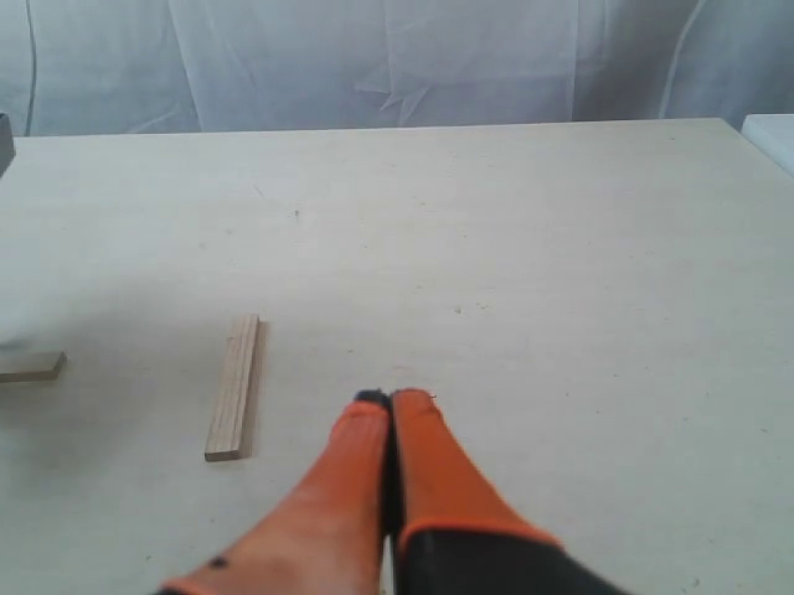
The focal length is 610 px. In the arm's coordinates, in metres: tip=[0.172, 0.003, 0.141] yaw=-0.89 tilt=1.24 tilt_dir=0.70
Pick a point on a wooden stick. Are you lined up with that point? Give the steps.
Wooden stick: pixel (236, 408)
Going straight down, the gripper lands: below the image
Gap right in the image ≈ -0.093 m
Gap up in the image ≈ 0.140 m
Image right, in the arm's axes = (cos(yaw), sin(yaw)) = (cos(-0.89), sin(-0.89)) = (0.629, -0.777)
Image up, in the arm's axes = (-sin(yaw), cos(yaw)) = (0.777, 0.629)
Move = gap right × image right + gap up × image up = -0.093 × (0.629, -0.777) + 0.140 × (0.777, 0.629) = (0.050, 0.160) m
New position = tip + move = (0.172, 0.003) + (0.050, 0.160) = (0.222, 0.163) m
Length of the move = √(0.050² + 0.160²) = 0.168 m
Lined up (within 0.02 m)? 0.168 ≥ 0.02, so no
